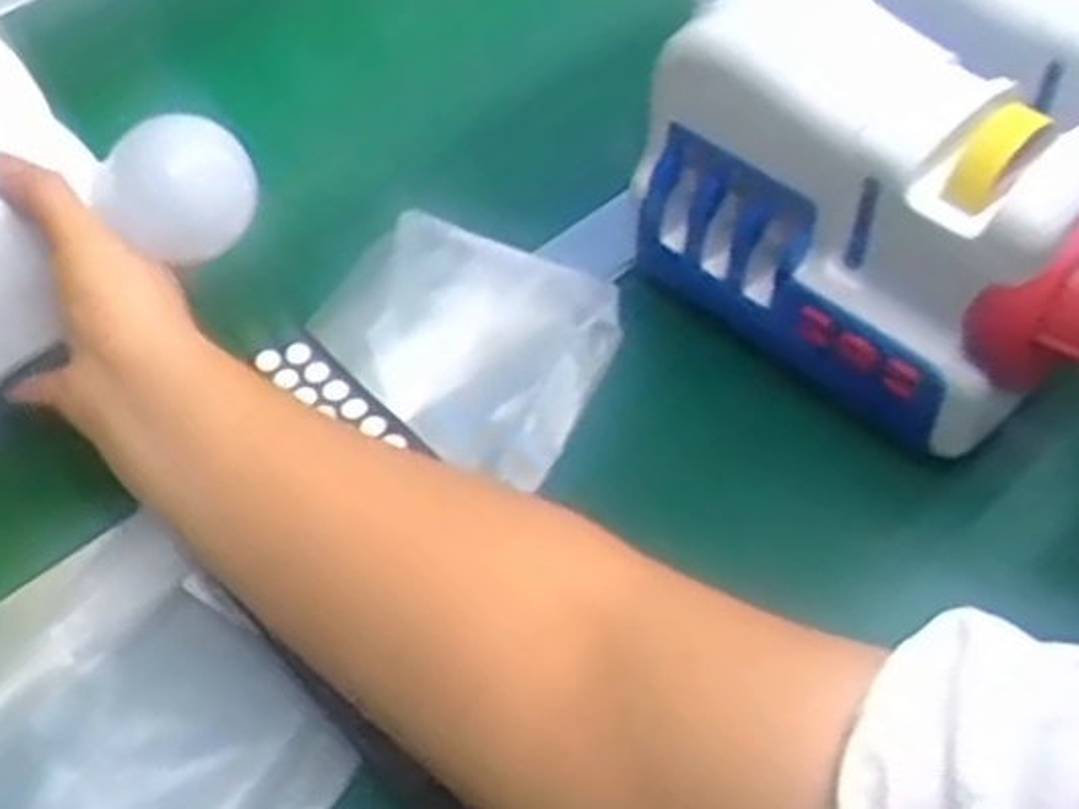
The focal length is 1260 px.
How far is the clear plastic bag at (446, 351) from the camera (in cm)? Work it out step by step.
Opposite edges: (348, 273), (588, 403)
True size: about 12.1 cm
Size in pixels = sqrt((588 - 348)^2 + (403 - 273)^2) = 273 px
Distance = focal length * true size / size in pixels = 1260 * 12.1 / 273 = 55.8 cm
